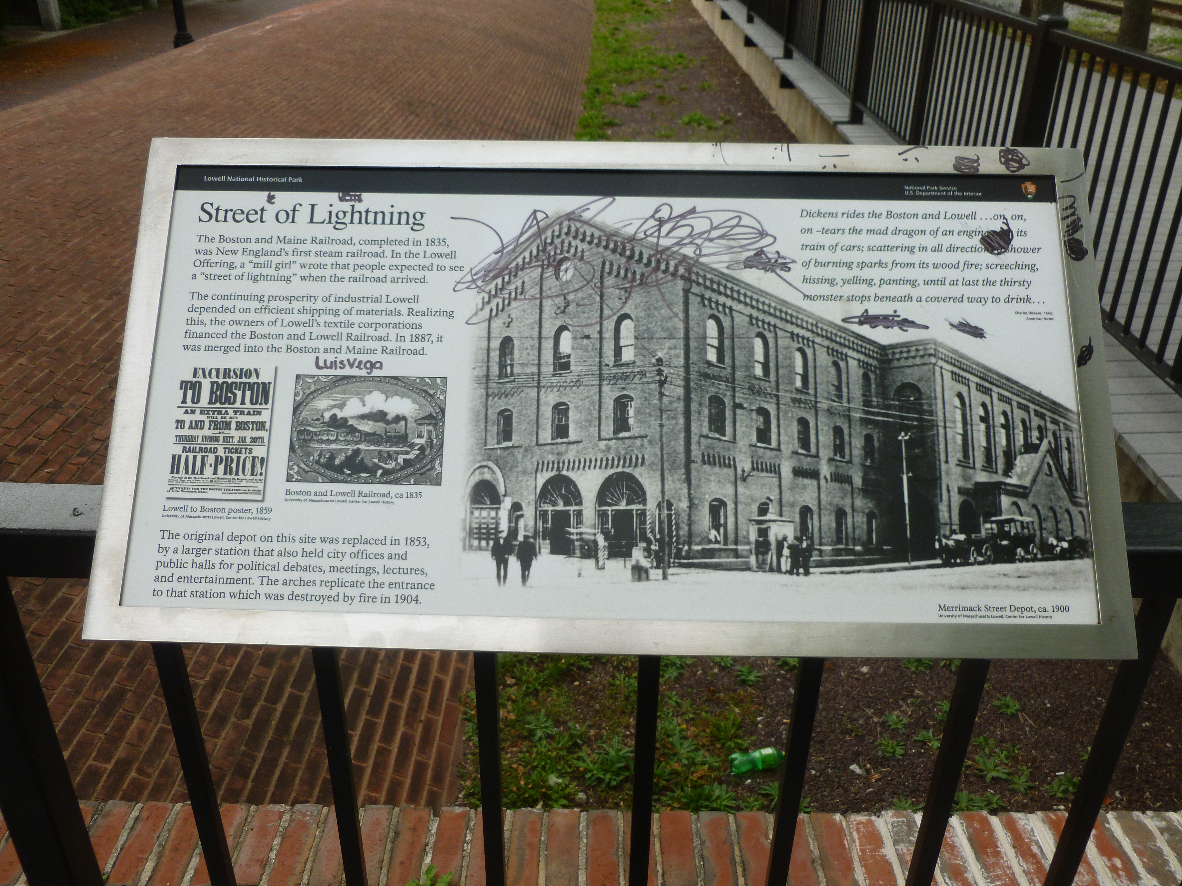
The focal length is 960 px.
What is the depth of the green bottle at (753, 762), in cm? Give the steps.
Opposite edges: (730, 764), (783, 755)
Actual size ≈ 20.0 cm
Size in pixels = sqrt((783 - 730)^2 + (764 - 755)^2) = 54 px
Depth = focal length * actual size / size in pixels = 960 * 20.0 / 54 = 355.6 cm
